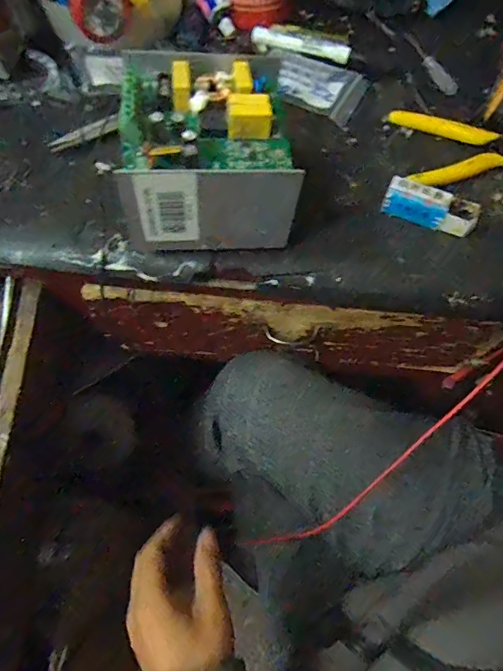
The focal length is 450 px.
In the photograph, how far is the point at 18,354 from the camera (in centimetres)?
37.4

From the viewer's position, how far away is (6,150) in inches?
14.39

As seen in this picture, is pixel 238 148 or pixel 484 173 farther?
pixel 484 173

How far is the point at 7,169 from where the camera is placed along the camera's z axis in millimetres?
358

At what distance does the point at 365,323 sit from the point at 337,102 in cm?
20.2

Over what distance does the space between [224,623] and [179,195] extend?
29.9 centimetres

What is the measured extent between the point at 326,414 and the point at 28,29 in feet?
1.447

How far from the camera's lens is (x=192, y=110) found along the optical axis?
29.2 centimetres

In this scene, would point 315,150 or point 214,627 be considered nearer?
point 214,627

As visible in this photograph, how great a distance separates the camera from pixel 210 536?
1.191ft

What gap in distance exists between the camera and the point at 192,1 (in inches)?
17.53

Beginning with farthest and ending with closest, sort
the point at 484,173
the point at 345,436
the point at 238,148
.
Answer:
the point at 345,436, the point at 484,173, the point at 238,148

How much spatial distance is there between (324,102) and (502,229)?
7.40 inches

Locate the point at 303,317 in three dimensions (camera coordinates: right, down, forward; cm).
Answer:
(4.9, -1.7, 42.1)

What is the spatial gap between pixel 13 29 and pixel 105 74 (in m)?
0.084

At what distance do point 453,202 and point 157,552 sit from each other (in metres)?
0.348

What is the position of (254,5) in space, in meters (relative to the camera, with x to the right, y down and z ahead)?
(0.003, -0.320, 0.433)

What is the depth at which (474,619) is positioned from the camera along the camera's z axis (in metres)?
0.295

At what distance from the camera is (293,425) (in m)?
0.426

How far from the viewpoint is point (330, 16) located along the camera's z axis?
18.42 inches

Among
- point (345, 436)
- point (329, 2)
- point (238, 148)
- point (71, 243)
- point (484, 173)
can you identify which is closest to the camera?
point (238, 148)

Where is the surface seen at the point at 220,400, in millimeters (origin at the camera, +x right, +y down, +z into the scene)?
(-31, 63, 433)
